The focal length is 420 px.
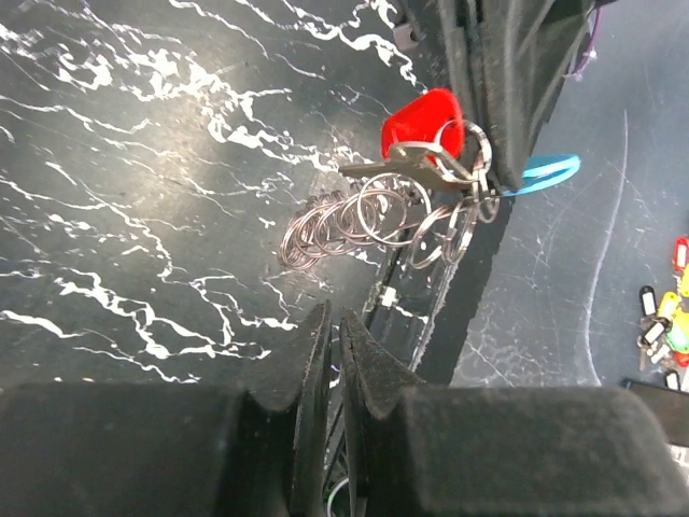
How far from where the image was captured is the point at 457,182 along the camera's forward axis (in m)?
0.125

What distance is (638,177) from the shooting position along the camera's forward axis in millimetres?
574

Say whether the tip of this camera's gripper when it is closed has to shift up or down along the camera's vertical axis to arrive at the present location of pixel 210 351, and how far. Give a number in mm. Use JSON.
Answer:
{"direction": "down", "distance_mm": 69}

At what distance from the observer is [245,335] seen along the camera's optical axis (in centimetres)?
42.1

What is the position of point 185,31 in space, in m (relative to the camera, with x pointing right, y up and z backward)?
(-0.141, 0.215, -0.392)

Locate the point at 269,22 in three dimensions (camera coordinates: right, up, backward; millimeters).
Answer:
(-66, 237, -414)

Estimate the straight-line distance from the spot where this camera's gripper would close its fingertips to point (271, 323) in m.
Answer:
0.290

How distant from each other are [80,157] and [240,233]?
0.506 ft

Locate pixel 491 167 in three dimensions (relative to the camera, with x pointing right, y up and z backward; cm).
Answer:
(4.6, 2.8, -12.4)

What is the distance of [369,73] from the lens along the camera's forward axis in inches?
17.63

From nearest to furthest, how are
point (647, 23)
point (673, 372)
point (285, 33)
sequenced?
point (285, 33), point (647, 23), point (673, 372)

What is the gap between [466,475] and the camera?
1.16 inches

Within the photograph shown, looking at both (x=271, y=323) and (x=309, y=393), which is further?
(x=271, y=323)

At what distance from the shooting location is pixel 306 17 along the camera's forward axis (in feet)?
1.394

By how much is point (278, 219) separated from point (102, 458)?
1.318 ft

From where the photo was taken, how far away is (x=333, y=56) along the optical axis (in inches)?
17.12

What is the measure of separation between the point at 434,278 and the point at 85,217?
0.359 m

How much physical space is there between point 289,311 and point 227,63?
25.1 centimetres

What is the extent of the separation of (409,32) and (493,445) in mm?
186

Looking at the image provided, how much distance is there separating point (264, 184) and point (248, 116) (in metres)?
0.067

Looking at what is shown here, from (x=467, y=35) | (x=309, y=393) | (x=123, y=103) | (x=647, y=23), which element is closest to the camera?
(x=309, y=393)

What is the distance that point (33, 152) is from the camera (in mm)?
360

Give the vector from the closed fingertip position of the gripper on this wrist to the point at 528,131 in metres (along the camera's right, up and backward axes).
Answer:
(0.063, 0.060, 0.016)

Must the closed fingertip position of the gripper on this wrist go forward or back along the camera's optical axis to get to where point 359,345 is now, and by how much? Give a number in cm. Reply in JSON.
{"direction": "back", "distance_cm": 4.5}

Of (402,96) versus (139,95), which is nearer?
(139,95)

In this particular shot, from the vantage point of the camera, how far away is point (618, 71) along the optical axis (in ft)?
1.816

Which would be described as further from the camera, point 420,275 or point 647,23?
point 647,23
